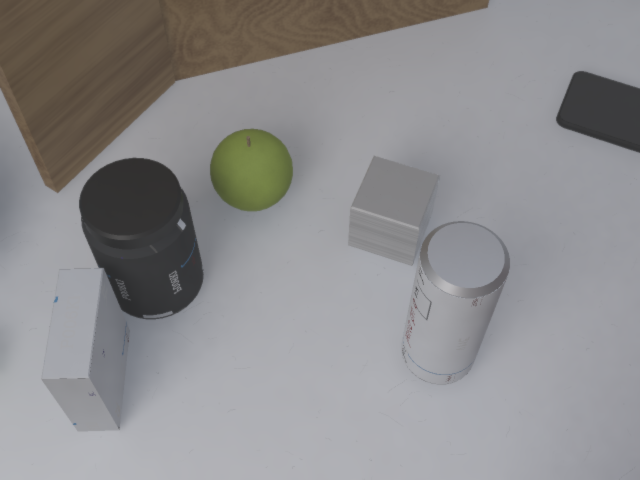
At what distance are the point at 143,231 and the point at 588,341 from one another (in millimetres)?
327

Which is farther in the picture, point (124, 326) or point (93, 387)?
point (124, 326)

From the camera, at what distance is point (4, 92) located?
574 mm

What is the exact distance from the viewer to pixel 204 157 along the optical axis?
27.12 inches

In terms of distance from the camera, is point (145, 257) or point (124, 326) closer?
point (145, 257)

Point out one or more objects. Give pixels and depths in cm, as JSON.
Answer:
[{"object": "jar", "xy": [142, 236], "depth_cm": 51.6}, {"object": "box", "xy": [87, 350], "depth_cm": 49.3}, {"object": "can", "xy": [453, 300], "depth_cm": 47.4}, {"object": "block", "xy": [392, 210], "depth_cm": 59.6}]

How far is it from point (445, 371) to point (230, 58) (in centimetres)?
35.1

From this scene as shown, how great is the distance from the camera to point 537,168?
2.245 ft

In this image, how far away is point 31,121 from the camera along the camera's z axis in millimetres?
596

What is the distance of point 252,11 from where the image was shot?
0.70 metres

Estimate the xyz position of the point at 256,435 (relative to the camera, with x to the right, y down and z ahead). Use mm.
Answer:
(-43, 133, 558)

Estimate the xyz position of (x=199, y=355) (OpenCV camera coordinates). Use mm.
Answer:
(-87, 83, 590)

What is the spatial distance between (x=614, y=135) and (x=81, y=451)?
0.49m

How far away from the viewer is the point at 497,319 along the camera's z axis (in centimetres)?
60.7

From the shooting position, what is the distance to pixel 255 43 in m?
0.73

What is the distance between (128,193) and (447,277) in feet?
0.70

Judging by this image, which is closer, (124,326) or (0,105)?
(124,326)

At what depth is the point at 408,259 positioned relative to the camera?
62.5 cm
